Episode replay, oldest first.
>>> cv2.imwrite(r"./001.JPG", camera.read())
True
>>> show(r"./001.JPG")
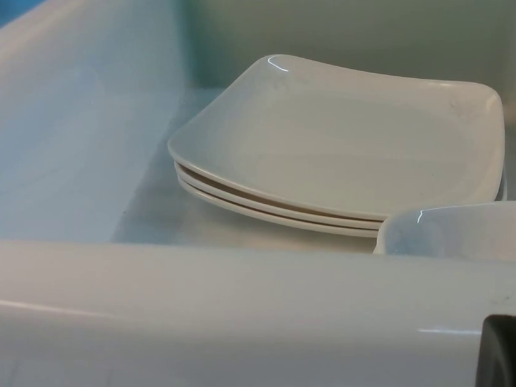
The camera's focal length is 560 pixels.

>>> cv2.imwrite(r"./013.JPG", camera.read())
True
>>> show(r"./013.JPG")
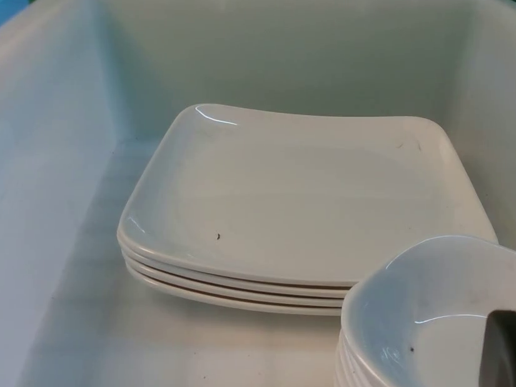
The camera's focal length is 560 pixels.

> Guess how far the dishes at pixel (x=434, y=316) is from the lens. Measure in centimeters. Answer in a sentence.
The photo places the dishes at pixel (x=434, y=316) at a depth of 25.8 centimetres.
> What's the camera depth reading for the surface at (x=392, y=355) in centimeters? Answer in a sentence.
The distance between the lens and the surface at (x=392, y=355) is 23.0 centimetres.
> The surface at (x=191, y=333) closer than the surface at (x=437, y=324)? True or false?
False
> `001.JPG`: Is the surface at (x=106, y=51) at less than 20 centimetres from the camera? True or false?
False
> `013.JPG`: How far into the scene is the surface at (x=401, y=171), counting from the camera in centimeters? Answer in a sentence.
Along the camera's viewing axis, the surface at (x=401, y=171) is 42.8 centimetres out.
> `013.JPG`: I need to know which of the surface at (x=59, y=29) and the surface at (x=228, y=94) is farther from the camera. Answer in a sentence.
Checking the surface at (x=59, y=29) against the surface at (x=228, y=94), the farther from the camera turns out to be the surface at (x=228, y=94).
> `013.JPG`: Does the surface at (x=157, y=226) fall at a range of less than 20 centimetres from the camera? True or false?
False
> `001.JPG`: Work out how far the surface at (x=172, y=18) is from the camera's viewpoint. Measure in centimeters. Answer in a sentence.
The depth of the surface at (x=172, y=18) is 49.8 centimetres.
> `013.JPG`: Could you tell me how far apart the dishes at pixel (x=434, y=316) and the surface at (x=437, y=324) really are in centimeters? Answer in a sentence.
The actual distance between the dishes at pixel (x=434, y=316) and the surface at (x=437, y=324) is close to 0.4 centimetres.
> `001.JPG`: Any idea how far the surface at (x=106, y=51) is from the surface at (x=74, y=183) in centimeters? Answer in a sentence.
In the real scene, the surface at (x=106, y=51) and the surface at (x=74, y=183) are separated by 9.6 centimetres, point to point.
